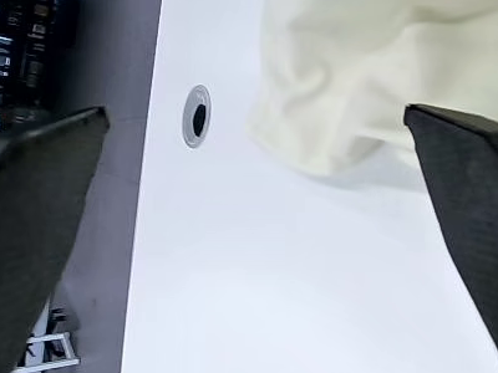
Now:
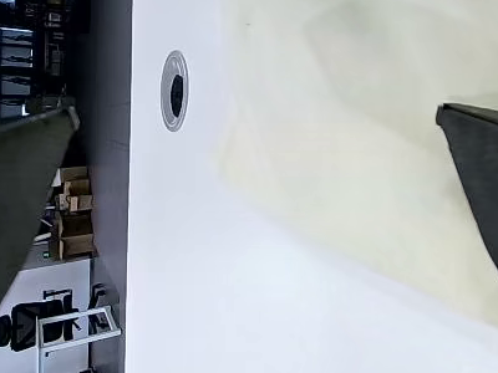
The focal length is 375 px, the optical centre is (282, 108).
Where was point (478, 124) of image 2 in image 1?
on the gripper
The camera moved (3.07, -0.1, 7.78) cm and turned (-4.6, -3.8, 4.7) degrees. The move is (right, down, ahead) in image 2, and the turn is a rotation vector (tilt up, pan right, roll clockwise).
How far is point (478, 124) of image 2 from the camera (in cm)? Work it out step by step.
In image 1: it moves with the camera, so can't triangulate
Depth ≈ 7.5 cm
